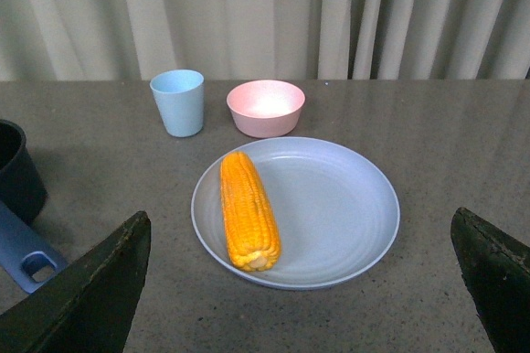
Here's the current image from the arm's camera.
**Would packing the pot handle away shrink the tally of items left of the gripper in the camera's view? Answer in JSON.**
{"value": "yes"}

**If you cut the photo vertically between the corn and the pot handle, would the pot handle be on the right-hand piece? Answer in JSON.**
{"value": "no"}

